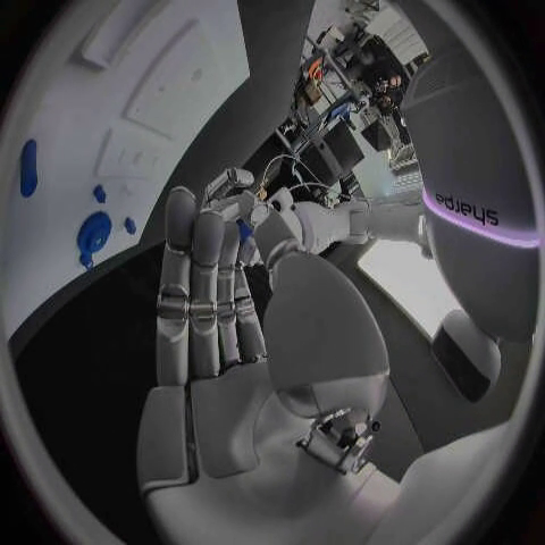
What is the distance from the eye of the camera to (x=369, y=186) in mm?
2461

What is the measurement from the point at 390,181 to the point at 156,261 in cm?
388.0

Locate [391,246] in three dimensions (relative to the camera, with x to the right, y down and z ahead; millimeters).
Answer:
(1868, -308, 1868)

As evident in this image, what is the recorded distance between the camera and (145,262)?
0.759 m

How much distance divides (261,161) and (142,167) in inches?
46.73

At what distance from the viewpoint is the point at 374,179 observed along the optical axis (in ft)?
7.896

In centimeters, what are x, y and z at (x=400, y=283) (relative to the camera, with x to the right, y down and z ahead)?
(165.7, 11.0, 149.4)

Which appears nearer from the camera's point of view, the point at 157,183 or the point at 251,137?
the point at 157,183

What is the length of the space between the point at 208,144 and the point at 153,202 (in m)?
0.155

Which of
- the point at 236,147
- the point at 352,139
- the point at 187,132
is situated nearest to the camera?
the point at 187,132

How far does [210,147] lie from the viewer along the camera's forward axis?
0.297m

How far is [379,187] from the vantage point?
2429 mm

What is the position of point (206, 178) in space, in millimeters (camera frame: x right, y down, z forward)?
(-186, -226, 409)

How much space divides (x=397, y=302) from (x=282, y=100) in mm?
1920

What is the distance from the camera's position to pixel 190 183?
347 mm

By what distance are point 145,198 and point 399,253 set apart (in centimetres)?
257.4

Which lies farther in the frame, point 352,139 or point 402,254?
point 402,254

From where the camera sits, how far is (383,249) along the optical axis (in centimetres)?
195.8

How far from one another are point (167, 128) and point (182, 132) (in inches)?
1.41

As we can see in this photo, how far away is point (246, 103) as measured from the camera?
0.259 metres

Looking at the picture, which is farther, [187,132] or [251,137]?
[251,137]

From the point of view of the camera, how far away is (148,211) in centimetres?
25.5

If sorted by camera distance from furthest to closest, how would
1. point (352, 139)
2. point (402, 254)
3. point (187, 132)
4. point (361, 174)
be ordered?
point (361, 174) > point (402, 254) > point (352, 139) > point (187, 132)
